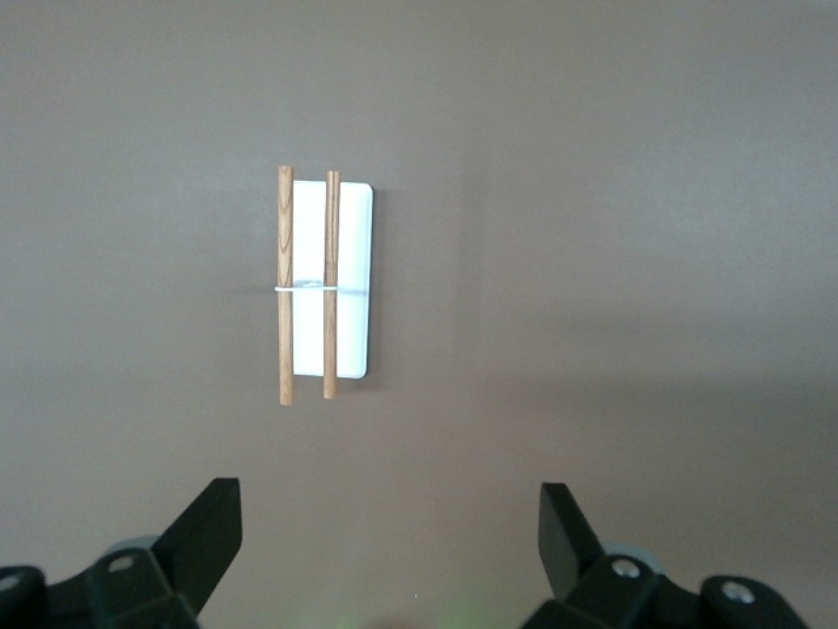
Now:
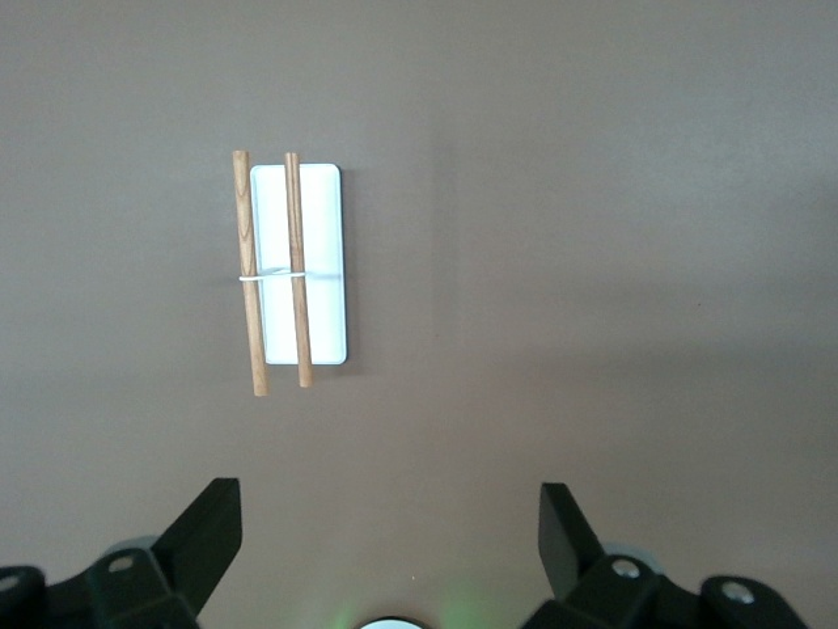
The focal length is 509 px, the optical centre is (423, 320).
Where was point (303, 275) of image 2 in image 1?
[335, 289]
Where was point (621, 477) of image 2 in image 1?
[627, 505]
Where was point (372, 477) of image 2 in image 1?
[383, 492]
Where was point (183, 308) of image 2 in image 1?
[209, 314]
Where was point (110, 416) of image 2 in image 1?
[126, 416]
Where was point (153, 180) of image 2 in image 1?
[190, 187]
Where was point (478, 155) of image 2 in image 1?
[508, 184]
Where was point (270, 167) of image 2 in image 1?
[310, 182]
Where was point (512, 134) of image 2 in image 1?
[541, 166]
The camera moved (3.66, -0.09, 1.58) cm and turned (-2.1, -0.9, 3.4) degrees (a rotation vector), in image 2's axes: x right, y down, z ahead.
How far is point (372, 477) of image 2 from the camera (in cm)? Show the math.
Same point in image 1: (383, 492)
Lens distortion: small
With the camera's turn undone = (383, 492) rotated by (2.1, 0.9, -3.4) degrees = (401, 473)
Parallax in x = 401 - 372 = 29 px
Pixels from centre = 401 - 423 = -22 px
Depth = (focal length * move right - pixels from centre * move ahead) / parallax = (509 * 3.66 - (-22) * 1.58) / 29 = (1862.94 - (-34.76)) / 29 = 1897.7 / 29 = 65.4 cm
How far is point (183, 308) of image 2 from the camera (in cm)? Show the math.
Same point in image 1: (209, 314)
Lens distortion: small
With the camera's turn undone = (209, 314) rotated by (2.1, 0.9, -3.4) degrees = (218, 308)
Parallax in x = 218 - 183 = 35 px
Pixels from centre = 218 - 423 = -205 px
Depth = (focal length * move right - pixels from centre * move ahead) / parallax = (509 * 3.66 - (-205) * 1.58) / 35 = (1862.94 - (-323.9)) / 35 = 2186.84 / 35 = 62.5 cm
